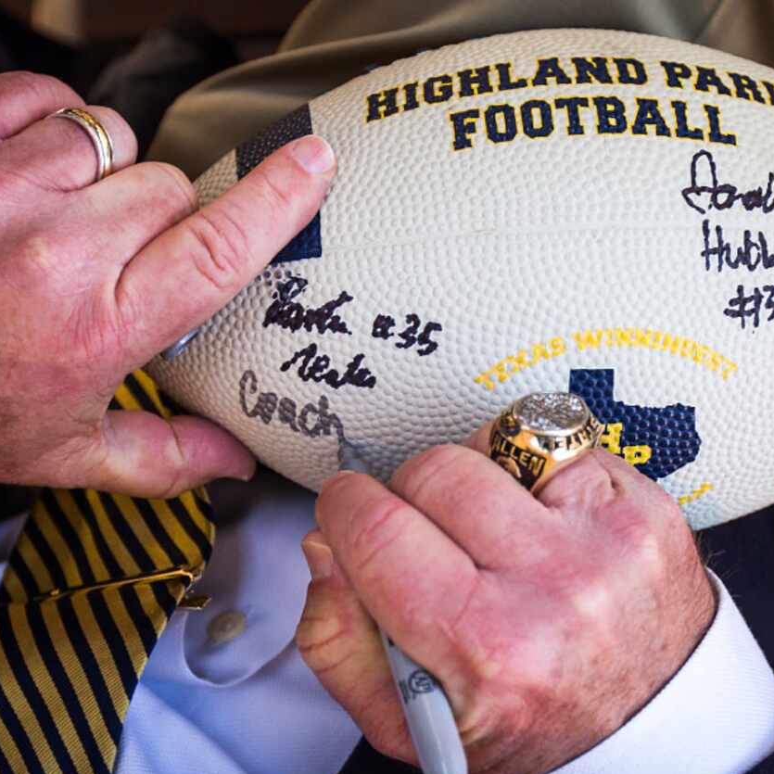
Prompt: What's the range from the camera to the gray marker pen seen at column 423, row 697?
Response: approximately 42.5 centimeters

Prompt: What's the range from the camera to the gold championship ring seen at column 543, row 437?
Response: approximately 44.5 centimeters

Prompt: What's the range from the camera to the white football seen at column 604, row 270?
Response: approximately 47.8 centimeters

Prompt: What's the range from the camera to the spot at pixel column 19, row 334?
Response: approximately 46.4 centimeters

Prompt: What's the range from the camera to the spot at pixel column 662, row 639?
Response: approximately 46.0 centimeters

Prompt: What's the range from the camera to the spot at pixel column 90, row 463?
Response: approximately 50.9 centimeters

